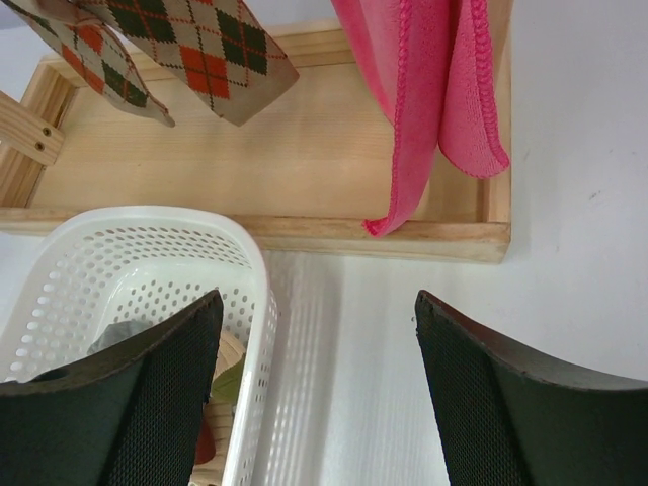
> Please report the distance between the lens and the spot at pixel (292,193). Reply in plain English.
Roughly 39.6 centimetres.
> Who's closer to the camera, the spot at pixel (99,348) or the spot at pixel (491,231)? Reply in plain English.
The spot at pixel (491,231) is the nearer one.
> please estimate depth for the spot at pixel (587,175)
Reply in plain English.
That's 33.0 centimetres.
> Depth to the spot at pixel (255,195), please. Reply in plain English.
Depth: 40.7 centimetres.
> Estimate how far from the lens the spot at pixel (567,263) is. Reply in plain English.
Estimated at 31.1 centimetres.
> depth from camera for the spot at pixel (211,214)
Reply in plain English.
The spot at pixel (211,214) sits about 31.2 centimetres away.
